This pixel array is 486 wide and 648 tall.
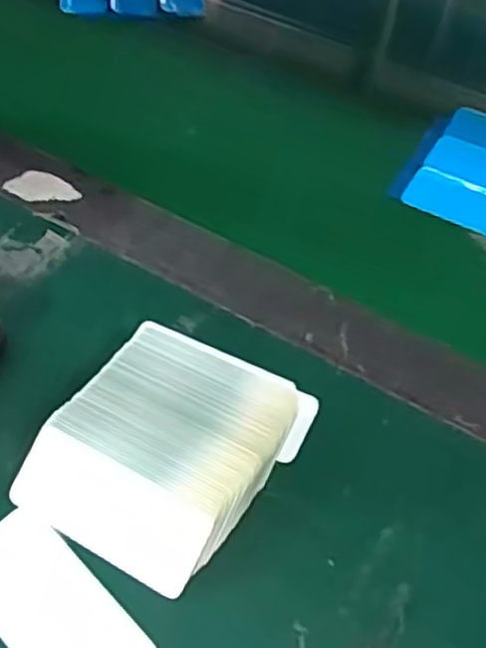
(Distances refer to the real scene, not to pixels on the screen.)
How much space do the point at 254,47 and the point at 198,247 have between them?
272 mm

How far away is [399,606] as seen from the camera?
0.277 m

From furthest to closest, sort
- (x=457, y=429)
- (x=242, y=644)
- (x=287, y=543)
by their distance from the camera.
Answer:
(x=457, y=429), (x=287, y=543), (x=242, y=644)

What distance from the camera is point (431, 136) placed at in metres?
0.488

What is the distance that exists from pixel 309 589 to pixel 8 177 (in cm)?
28.9

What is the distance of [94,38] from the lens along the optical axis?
0.531 meters

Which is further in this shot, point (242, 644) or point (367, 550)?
point (367, 550)

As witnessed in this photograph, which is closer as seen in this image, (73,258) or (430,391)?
(430,391)

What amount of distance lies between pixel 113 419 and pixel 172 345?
4.9 cm

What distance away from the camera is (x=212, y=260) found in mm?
381

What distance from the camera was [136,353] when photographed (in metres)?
0.317

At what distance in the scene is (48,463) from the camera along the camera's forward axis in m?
0.286

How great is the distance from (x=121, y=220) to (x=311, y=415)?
162 mm

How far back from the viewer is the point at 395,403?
33.6 centimetres

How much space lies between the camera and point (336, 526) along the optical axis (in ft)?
0.972

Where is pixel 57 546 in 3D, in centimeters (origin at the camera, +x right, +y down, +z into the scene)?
(-7.2, 8.6, 27.1)

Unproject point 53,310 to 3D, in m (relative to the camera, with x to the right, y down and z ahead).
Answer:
(-0.097, -0.007, 0.358)

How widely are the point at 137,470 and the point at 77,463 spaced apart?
2.5 cm

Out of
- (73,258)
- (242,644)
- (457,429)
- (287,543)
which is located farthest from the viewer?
(73,258)

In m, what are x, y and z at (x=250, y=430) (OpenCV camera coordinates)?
(0.003, 0.044, 0.293)

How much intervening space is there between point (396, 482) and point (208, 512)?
3.52 inches

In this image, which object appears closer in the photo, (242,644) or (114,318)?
(242,644)

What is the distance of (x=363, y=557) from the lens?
0.945ft
